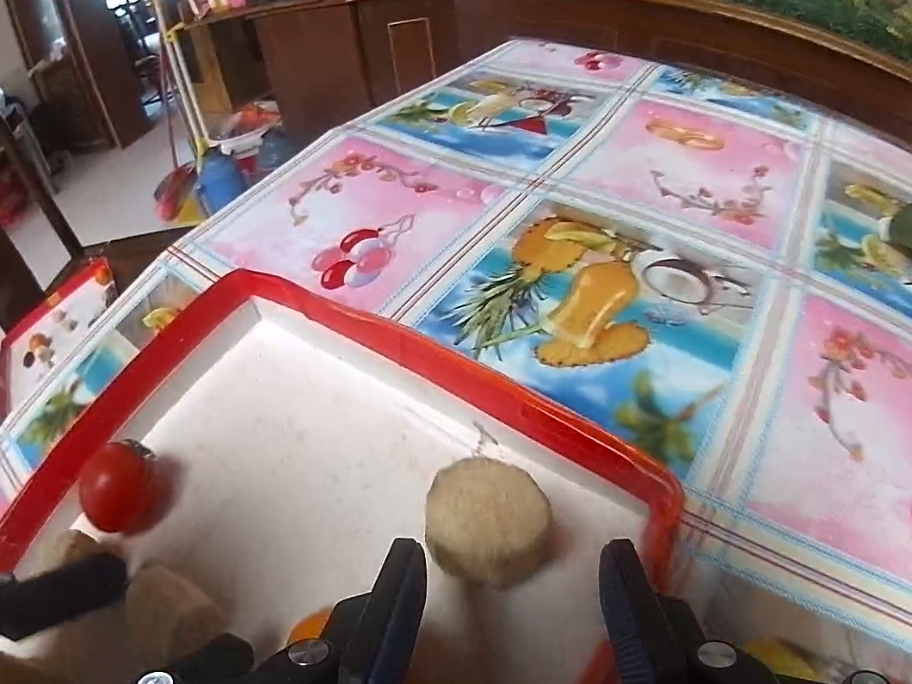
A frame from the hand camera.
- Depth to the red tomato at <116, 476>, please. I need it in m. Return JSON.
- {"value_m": 0.146}
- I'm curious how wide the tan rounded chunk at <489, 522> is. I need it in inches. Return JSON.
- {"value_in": 1.3}
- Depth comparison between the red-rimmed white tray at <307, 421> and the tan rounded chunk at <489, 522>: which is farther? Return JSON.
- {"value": "red-rimmed white tray"}
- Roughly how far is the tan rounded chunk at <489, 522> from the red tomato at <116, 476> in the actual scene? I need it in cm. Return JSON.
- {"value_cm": 13.3}
